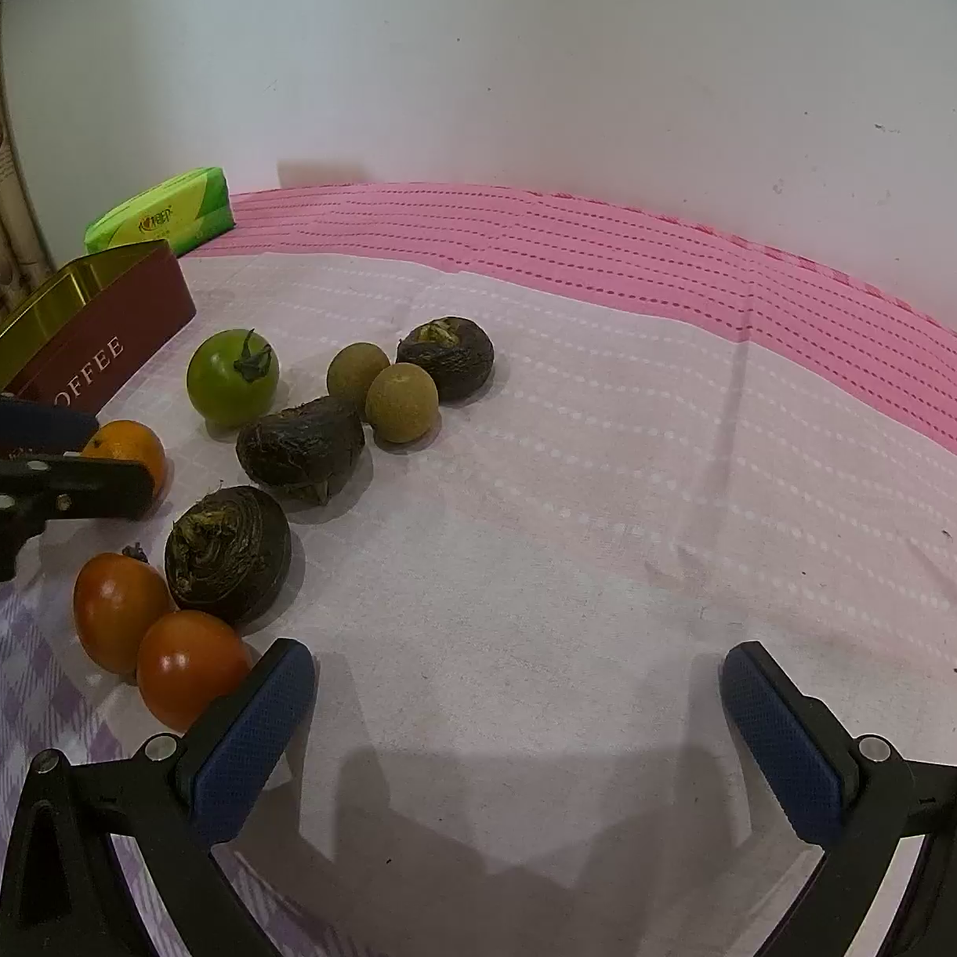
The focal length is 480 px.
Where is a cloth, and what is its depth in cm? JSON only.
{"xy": [521, 795], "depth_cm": 9.4}
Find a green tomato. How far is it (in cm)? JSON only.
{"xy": [233, 370], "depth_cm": 14.4}
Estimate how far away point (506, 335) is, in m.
0.194
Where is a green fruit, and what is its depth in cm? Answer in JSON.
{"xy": [399, 398], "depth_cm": 14.3}
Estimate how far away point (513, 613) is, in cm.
12.1
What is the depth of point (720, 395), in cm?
17.3
